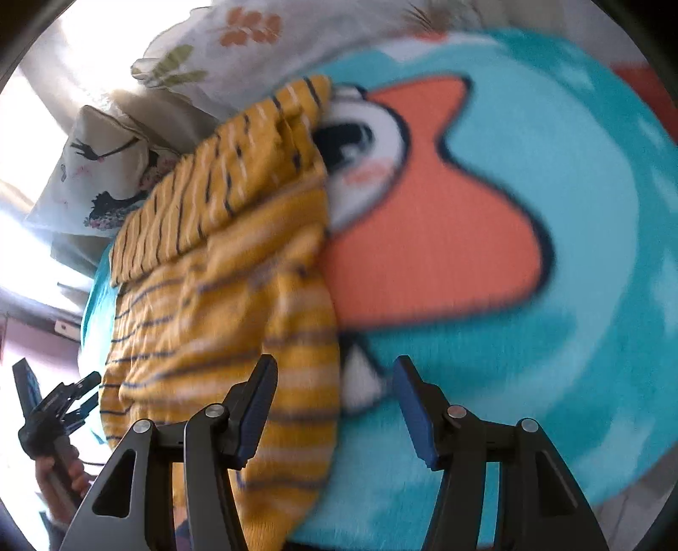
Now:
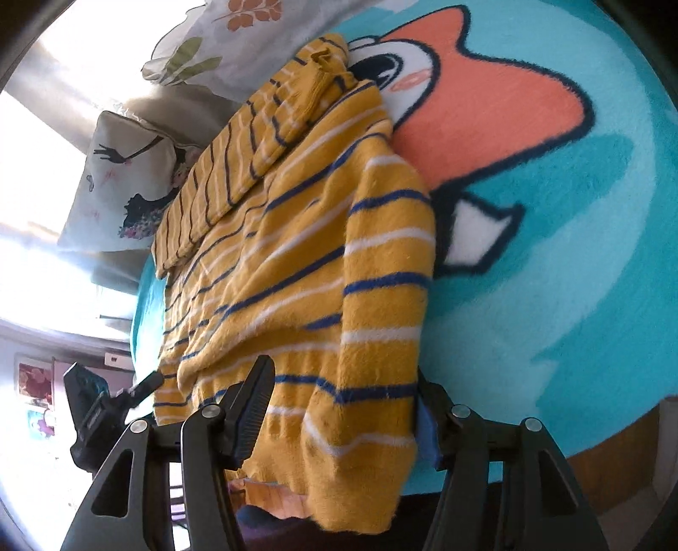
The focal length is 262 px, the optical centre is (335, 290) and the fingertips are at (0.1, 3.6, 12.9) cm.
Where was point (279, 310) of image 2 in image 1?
[199, 396]
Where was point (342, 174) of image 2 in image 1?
[257, 293]
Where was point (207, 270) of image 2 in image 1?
[151, 306]
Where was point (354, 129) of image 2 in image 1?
[283, 240]
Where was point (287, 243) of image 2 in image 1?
[206, 340]
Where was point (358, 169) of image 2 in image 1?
[272, 295]
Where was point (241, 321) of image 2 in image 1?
[170, 386]
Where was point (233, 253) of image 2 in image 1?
[173, 303]
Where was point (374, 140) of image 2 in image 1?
[289, 274]
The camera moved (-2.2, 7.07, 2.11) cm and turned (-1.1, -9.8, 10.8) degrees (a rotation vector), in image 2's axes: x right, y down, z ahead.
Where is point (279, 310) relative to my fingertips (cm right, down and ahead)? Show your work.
In image 1: (199, 396)
Lens distortion: too large to triangulate
Depth: about 14.2 cm
Right of the camera = (x - centre x) * depth / focal length = (279 - 335) * 14.2 / 262 = -3.0 cm
Down from the camera = (y - centre y) * depth / focal length = (310 - 290) * 14.2 / 262 = 1.1 cm
Offset = (right, down, depth) - fingertips = (-3.0, 1.1, 14.2) - (0.1, 3.6, 12.9) = (-3.1, -2.5, 1.3) cm
Between the fingers? no
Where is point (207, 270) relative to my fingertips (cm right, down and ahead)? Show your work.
In image 1: (151, 306)
Lens distortion: too large to triangulate
Depth: about 25.5 cm
Right of the camera: about -13.7 cm
Down from the camera: about -2.1 cm
Offset = (right, down, depth) - fingertips = (-13.7, -2.1, 25.5) - (0.1, 3.6, 12.9) = (-13.8, -5.7, 12.6) cm
Between the fingers? no
